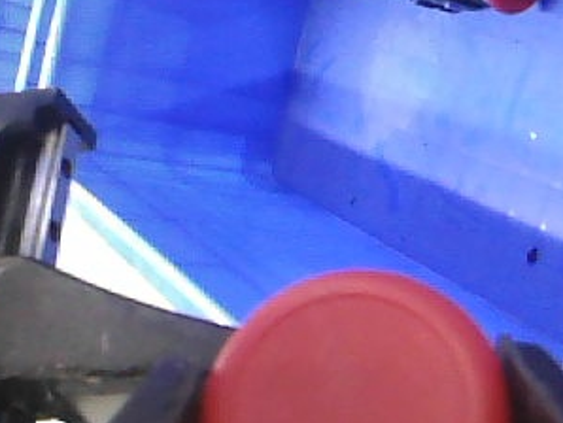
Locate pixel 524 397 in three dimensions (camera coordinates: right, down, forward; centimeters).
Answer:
(2.6, 2.0, 9.9)

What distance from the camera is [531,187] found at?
1.414ft

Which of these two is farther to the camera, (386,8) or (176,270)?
(386,8)

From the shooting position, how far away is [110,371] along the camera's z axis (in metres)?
0.137

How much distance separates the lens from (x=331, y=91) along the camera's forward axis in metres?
0.579

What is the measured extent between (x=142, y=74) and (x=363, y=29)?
13.8 centimetres

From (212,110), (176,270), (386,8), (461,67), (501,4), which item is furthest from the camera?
(212,110)

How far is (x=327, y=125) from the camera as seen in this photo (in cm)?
57.7

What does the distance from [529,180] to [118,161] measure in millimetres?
249

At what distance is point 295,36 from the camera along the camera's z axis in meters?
0.611

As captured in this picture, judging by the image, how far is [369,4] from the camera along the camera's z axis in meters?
0.561

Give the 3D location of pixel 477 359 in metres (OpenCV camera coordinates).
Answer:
(0.021, 0.016, 0.101)

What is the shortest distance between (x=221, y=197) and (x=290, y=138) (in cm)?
9.0

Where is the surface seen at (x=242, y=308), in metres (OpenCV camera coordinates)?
(-0.014, 0.036, 0.350)

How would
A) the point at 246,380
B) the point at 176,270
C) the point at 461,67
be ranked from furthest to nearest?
the point at 461,67
the point at 176,270
the point at 246,380

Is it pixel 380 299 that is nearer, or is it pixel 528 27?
pixel 380 299

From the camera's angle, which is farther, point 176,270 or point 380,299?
point 176,270

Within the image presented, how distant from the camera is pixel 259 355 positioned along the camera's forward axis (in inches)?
4.09

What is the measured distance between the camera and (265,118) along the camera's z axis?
61.7 cm

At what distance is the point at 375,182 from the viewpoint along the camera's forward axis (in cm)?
53.2

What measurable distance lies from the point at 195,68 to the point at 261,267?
209 millimetres

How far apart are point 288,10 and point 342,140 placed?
0.337 ft

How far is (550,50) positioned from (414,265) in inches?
5.18
